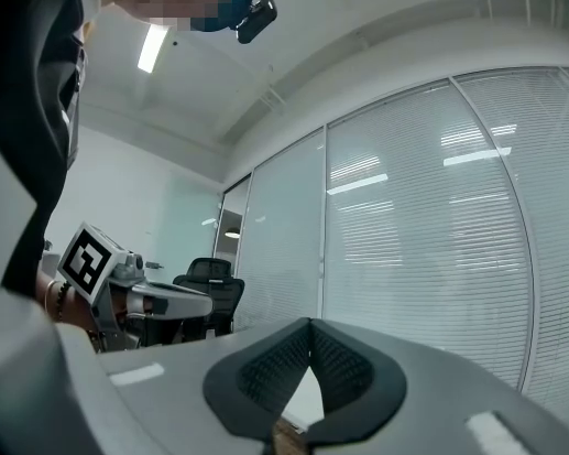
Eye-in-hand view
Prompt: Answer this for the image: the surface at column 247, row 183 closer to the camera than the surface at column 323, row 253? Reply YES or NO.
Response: NO

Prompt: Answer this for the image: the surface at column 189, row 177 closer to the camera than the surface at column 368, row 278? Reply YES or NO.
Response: NO

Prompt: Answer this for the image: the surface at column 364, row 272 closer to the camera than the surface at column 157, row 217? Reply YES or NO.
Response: YES

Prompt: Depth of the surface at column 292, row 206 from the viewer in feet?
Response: Roughly 4.5 feet from the viewpoint.

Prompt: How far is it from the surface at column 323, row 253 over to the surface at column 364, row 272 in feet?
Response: Roughly 1.0 feet.

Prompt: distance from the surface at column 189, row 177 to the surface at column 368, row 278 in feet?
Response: Straight line: 9.1 feet.

